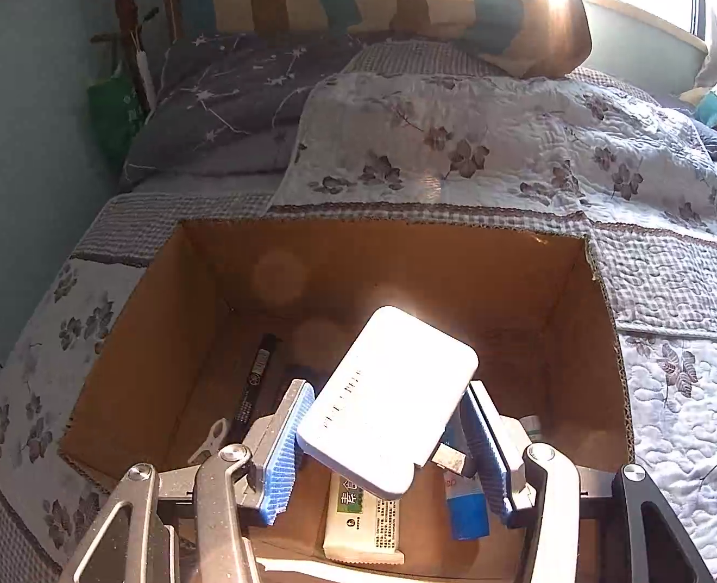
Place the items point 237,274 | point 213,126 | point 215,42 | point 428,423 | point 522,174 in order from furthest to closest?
1. point 215,42
2. point 213,126
3. point 522,174
4. point 237,274
5. point 428,423

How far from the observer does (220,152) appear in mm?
596

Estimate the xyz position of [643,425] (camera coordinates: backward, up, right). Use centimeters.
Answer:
(-20.3, -12.1, 25.9)

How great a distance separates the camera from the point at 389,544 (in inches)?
6.93

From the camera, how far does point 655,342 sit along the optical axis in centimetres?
25.4

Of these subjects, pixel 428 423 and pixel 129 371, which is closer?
pixel 428 423

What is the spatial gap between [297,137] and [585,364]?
1.813ft

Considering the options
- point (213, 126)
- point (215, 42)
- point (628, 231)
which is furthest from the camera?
point (215, 42)

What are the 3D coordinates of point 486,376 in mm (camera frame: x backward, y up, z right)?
(-262, -72, 108)

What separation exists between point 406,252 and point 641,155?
0.53 metres

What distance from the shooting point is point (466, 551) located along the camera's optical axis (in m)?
0.17

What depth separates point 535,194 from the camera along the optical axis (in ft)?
1.42

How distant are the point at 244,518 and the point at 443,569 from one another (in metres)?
0.19

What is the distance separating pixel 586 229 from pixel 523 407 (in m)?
0.27

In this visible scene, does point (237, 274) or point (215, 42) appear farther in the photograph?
point (215, 42)

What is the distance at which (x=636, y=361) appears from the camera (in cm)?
24.6

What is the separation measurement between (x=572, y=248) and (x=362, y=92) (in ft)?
1.58

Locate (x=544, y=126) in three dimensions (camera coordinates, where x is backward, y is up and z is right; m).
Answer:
(-0.451, 0.282, 0.306)

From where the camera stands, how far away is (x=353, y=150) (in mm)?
527

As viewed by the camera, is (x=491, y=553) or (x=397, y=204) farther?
(x=397, y=204)

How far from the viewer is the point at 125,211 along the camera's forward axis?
568 mm

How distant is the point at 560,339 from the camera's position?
22.9 cm

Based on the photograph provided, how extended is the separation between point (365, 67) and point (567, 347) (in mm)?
736
